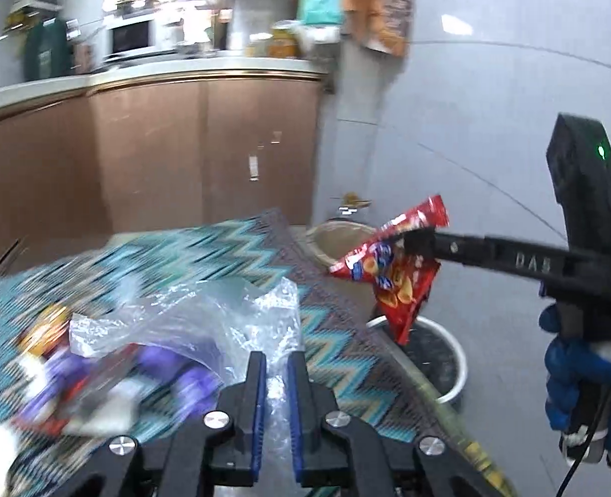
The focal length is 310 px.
What distance is the zigzag tablecloth near <347, 368> from the camera at in centimetres? Just the number. 29.6
Depth-wise, the white-rimmed bin near <437, 358> or pixel <494, 148>: which comes first? pixel <494, 148>
What's the distance from my viewpoint to pixel <447, 268> in centimetres? Just the number. 68.8
